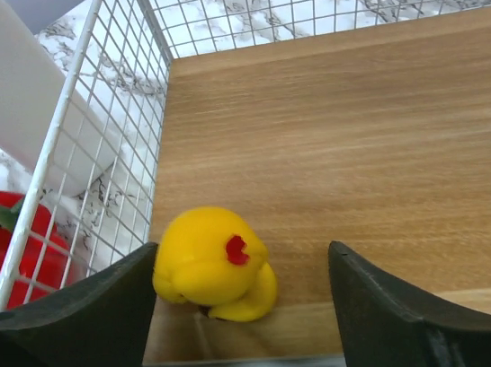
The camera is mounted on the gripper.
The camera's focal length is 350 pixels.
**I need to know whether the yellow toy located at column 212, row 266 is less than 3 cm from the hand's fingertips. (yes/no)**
No

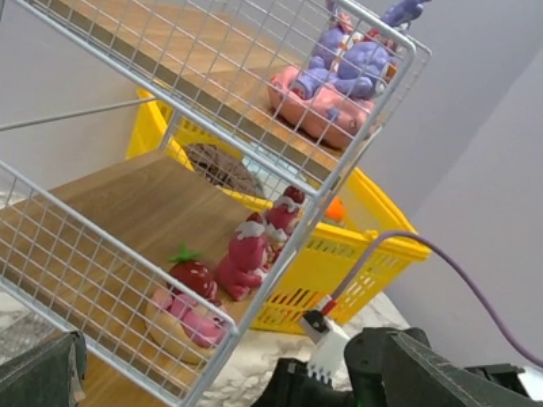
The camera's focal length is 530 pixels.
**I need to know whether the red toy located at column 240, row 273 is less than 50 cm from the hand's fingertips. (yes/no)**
Yes

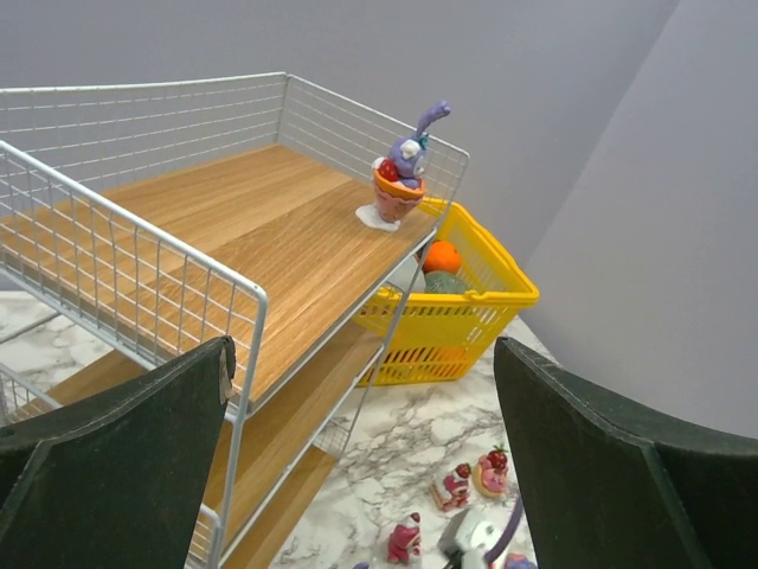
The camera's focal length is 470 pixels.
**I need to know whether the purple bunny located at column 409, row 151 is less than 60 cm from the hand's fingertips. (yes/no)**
Yes

